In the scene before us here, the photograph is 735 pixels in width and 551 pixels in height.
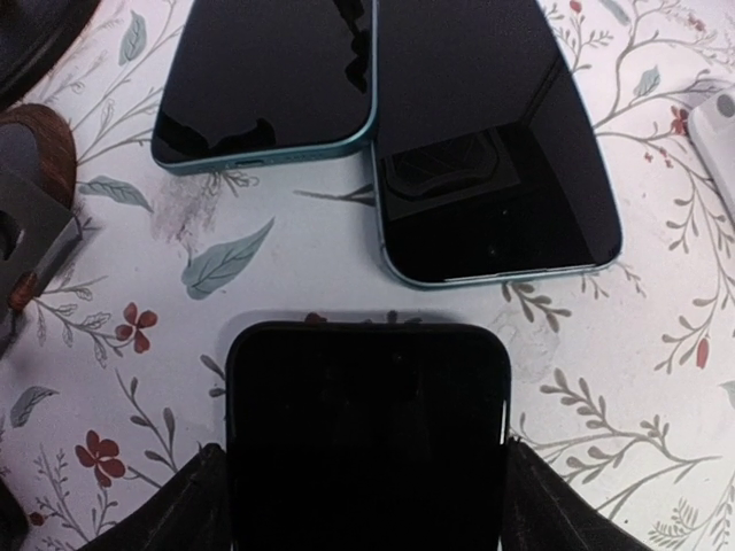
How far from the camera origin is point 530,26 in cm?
11.2

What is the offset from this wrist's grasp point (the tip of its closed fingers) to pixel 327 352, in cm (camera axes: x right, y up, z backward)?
(-0.9, 3.1, -0.1)

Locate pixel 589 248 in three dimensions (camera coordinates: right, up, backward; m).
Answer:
(0.061, 0.006, -0.094)

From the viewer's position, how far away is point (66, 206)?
0.350ft

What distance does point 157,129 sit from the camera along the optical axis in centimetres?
10.5

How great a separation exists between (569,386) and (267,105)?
0.117 m

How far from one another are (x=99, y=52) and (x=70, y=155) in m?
0.053

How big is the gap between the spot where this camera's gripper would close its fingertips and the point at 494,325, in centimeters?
5.2

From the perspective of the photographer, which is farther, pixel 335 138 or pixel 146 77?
pixel 146 77

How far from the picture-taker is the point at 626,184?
4.33 inches

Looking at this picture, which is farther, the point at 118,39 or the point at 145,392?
the point at 118,39

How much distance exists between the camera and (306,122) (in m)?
0.097

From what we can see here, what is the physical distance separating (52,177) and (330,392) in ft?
0.389

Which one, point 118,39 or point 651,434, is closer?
point 651,434

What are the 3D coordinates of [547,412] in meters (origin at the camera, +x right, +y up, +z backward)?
(0.052, -0.040, -0.098)

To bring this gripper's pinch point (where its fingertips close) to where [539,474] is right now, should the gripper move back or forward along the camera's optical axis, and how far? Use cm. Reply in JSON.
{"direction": "back", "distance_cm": 2.0}

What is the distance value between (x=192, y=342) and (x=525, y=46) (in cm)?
14.1

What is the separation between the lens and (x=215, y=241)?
0.107 metres

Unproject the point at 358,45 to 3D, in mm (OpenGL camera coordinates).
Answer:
(-1, 64, -100)

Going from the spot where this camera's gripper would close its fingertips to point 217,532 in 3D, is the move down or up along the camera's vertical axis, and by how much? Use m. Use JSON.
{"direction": "down", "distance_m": 0.017}

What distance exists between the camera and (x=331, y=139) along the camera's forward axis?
0.095 metres

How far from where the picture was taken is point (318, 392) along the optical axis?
0.093m

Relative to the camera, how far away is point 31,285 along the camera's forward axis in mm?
99

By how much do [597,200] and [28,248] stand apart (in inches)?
6.84

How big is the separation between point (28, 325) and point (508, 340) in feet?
0.521
